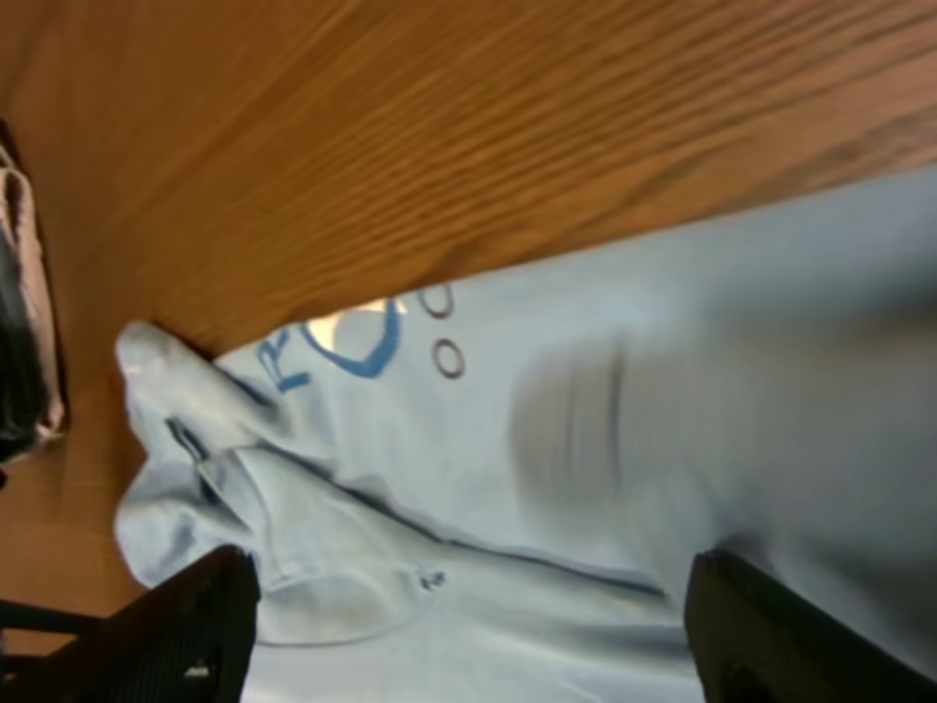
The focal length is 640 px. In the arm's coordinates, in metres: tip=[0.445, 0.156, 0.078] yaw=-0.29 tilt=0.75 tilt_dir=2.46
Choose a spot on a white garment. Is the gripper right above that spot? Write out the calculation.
White garment: at (742, 381)
Going straight down, the gripper lands at: (691, 449)
Offset right in the image ≈ 0.011 m
Offset up in the image ≈ 0.019 m
Image right, in the arm's axes = (cos(yaw), sin(yaw)) = (cos(-0.29), sin(-0.29)) = (0.958, -0.286)
Image up, in the arm's axes = (-sin(yaw), cos(yaw)) = (0.286, 0.958)
Move = offset right × image right + offset up × image up = 0.011 × (0.958, -0.286) + 0.019 × (0.286, 0.958) = (0.016, 0.015) m
Target = tip + move = (0.445, 0.156) + (0.016, 0.015) = (0.461, 0.171) m
Distance to move = √(0.016² + 0.015²) = 0.022 m
Lined up (within 0.02 m)? 0.022 ≥ 0.02, so no
